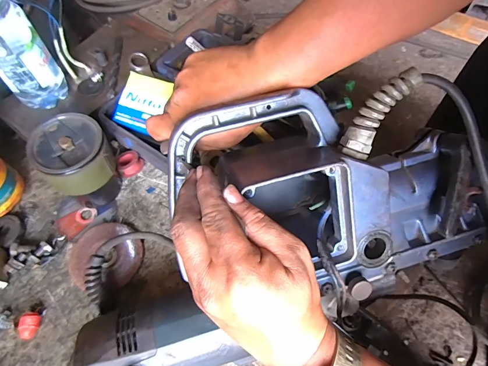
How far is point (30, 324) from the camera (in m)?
0.38
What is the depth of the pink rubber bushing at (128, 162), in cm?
49.9
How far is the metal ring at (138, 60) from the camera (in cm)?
49.8
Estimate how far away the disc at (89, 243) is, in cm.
43.1
